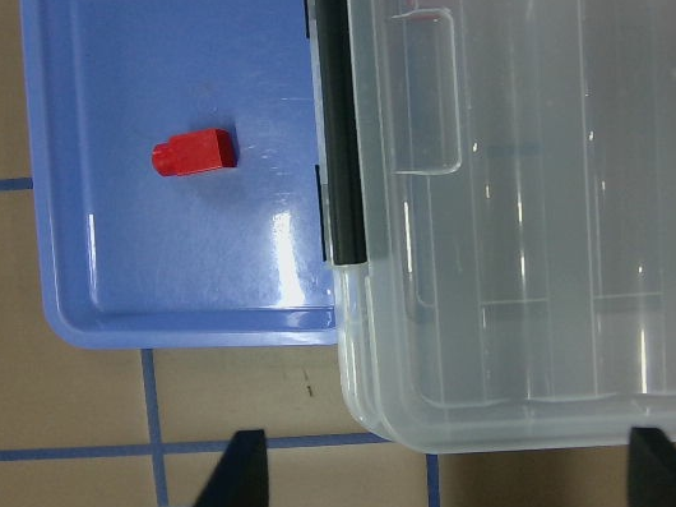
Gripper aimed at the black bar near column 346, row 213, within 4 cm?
no
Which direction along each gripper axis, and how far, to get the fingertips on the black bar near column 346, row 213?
left: 4.3 cm, then up: 4.6 cm, then forward: 15.6 cm
